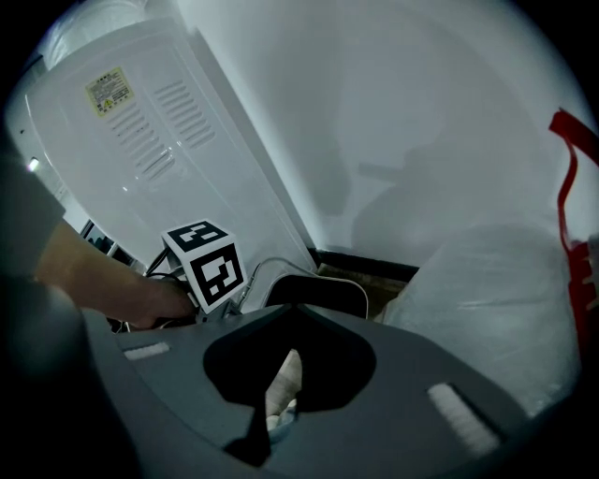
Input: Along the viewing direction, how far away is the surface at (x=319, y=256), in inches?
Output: ~20.1 inches.
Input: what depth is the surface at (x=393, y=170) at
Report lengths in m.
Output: ~0.188 metres.
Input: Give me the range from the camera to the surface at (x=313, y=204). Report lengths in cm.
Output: ~34.1 centimetres.
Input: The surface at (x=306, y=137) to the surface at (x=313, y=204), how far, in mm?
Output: ~157 millimetres.
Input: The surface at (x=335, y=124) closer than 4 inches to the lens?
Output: No.
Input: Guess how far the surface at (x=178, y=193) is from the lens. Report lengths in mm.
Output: ~169 millimetres.
